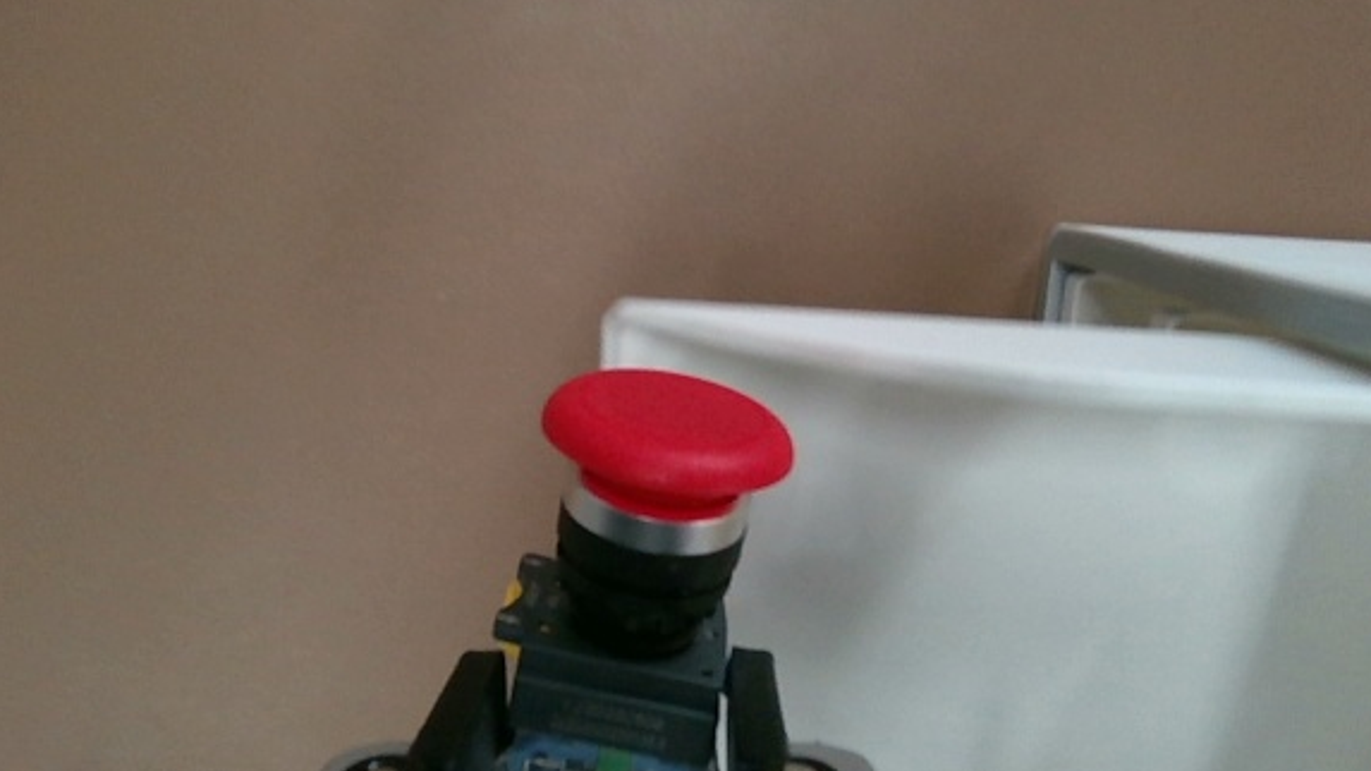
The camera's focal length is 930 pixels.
Input: Is the red cap at (x=666, y=444)'s width under 9 cm? Write 1 for yes and 0 for no.
Output: 1
Input: Could you estimate how far the red cap at (x=666, y=444) is from the camera?
Output: About 13.7 cm.
